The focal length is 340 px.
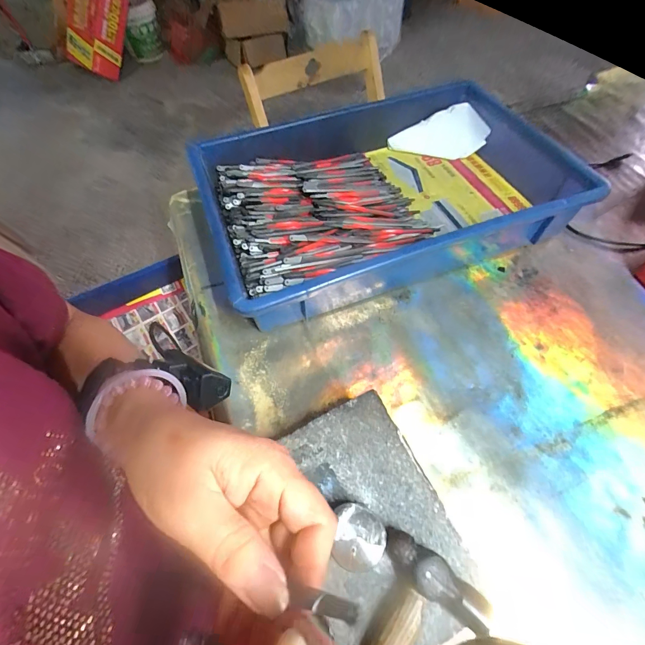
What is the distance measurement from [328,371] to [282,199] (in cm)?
22.0

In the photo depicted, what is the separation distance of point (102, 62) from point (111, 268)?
1.801 metres

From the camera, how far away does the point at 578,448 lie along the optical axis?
29.7cm

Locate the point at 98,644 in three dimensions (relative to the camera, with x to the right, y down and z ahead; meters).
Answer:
(-0.117, 0.167, 0.174)

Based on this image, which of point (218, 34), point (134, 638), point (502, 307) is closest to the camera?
point (134, 638)

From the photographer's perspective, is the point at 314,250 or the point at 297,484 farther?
the point at 314,250

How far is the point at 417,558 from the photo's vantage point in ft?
0.653

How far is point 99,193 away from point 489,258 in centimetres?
166.6

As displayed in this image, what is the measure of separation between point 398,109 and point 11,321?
1.759 ft

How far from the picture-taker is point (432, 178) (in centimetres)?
49.8

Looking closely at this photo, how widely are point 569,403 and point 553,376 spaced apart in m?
0.028

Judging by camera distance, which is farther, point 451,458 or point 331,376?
point 331,376

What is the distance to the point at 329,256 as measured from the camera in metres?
0.364

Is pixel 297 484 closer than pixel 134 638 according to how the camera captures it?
Yes

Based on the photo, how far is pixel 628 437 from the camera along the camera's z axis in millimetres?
303

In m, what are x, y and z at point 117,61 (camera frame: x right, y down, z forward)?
(-1.285, -1.635, 2.104)

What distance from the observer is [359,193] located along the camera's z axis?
0.430m

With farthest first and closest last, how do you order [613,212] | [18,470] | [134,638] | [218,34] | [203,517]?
[218,34]
[613,212]
[134,638]
[18,470]
[203,517]

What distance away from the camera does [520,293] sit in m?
0.384

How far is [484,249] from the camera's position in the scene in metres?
0.411

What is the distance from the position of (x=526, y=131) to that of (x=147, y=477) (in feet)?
1.893

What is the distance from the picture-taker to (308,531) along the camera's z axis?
0.501 feet

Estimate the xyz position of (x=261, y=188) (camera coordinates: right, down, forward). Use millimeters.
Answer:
(-76, -167, 417)
